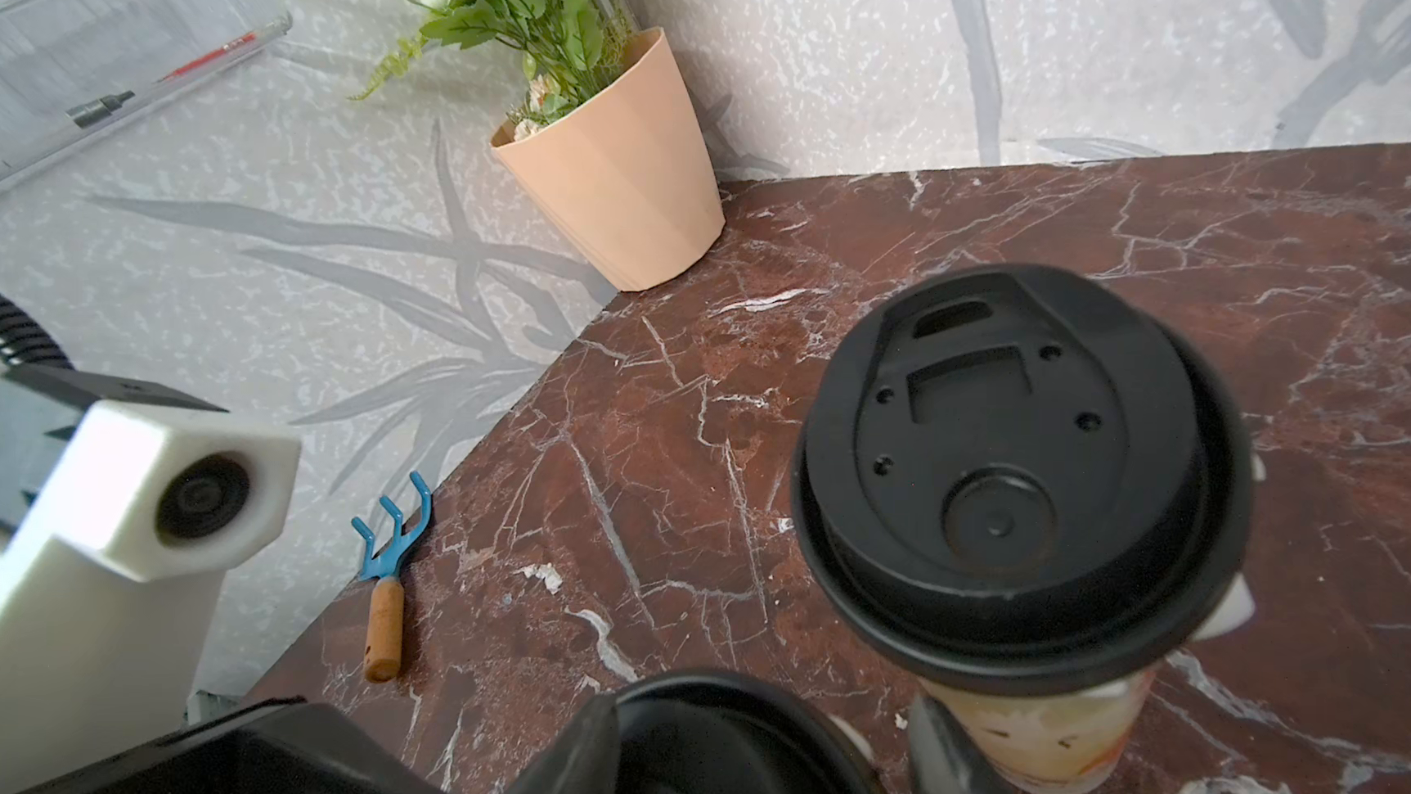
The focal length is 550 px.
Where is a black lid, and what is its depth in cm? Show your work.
Position in the image: (1025, 454)
Edges: (903, 665), (1135, 310)
Size in the image = √((1135 - 903)² + (665 - 310)²) = 424 px
True size ≈ 7.7 cm
Distance = focal length · true size / size in the image = 550 · 7.7 / 424 = 10.0 cm
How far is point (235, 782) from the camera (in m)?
0.132
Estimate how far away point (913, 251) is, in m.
0.463
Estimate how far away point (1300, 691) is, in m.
0.202
